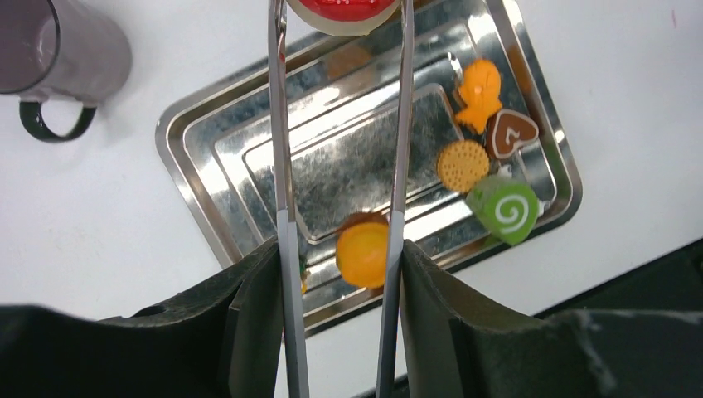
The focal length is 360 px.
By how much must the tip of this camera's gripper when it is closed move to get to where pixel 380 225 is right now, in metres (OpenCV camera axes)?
(0.027, 0.004, 0.178)

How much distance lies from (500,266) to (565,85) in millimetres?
184

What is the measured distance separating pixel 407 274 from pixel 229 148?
27.5cm

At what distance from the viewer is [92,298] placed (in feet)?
1.199

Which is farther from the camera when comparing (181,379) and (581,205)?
(581,205)

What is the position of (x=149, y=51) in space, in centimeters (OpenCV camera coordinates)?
(-19.0, -13.9, 32.6)

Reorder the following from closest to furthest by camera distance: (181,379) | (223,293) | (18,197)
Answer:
(181,379) → (223,293) → (18,197)

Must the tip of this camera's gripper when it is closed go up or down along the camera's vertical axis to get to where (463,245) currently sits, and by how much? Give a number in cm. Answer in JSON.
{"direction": "down", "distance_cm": 2.5}

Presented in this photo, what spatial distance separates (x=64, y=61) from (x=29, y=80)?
0.227 ft

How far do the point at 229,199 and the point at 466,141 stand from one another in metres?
0.231

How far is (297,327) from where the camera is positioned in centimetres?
12.3

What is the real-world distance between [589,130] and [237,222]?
1.152ft

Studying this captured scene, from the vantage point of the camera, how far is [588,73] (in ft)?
1.093

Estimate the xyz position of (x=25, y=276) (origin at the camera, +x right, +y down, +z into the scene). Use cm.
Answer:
(-33.6, 7.4, 36.1)

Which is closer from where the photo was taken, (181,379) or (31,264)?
(181,379)

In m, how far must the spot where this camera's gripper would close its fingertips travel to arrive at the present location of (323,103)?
0.215

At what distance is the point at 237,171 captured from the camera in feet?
1.128

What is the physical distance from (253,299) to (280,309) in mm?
33

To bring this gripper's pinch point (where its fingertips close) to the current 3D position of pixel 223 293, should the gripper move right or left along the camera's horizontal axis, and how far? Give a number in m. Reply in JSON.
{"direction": "left", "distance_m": 0.027}

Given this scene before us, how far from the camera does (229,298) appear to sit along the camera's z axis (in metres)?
0.083

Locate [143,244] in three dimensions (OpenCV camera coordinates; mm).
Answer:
(-213, 41, 357)

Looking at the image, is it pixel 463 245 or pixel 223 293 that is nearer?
pixel 223 293

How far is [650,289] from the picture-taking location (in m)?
0.368

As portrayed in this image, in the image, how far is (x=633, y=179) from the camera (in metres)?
0.350

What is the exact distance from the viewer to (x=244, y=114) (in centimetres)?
33.4

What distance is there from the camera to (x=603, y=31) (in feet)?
1.073

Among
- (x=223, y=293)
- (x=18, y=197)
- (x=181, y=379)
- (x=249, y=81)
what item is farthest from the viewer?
(x=18, y=197)
